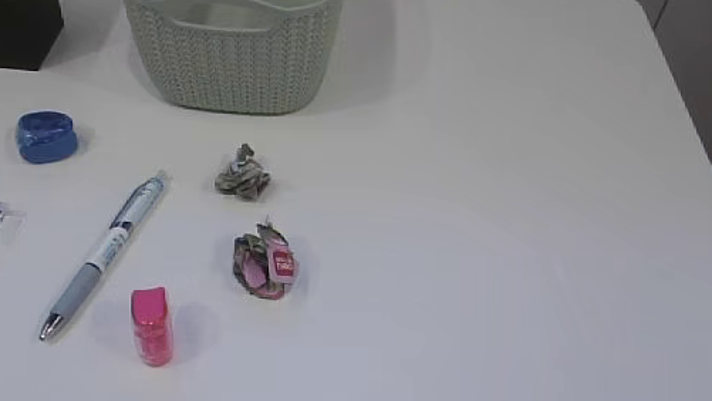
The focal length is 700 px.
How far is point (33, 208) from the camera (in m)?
0.465
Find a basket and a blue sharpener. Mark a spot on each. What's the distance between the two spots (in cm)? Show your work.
Basket: at (235, 47), depth: about 47.3 cm
Blue sharpener: at (47, 140), depth: about 48.1 cm
Offset across the image: about 14.3 cm
Depth offset = 48.1 - 47.3 = 0.8 cm
Straight-line distance = sqrt(offset across the image^2 + depth offset^2) = sqrt(14.3^2 + 0.8^2) = 14.3 cm
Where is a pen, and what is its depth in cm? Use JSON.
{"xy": [142, 199], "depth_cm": 46.1}
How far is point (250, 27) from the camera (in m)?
0.461
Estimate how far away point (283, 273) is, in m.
0.403
